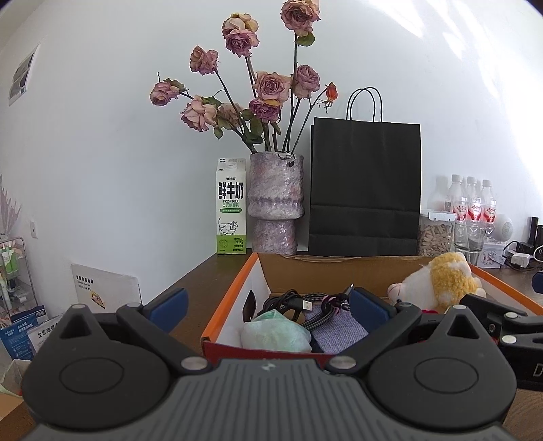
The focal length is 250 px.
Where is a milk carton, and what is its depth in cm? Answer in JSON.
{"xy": [230, 187], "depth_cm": 59.1}
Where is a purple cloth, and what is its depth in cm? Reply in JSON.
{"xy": [340, 332], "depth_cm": 22.5}
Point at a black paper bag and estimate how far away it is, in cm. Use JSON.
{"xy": [364, 209], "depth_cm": 53.1}
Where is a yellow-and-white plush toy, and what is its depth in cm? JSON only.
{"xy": [438, 287], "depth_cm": 24.4}
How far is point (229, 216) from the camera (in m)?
0.60
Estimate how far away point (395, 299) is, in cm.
28.2
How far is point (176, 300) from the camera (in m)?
0.12
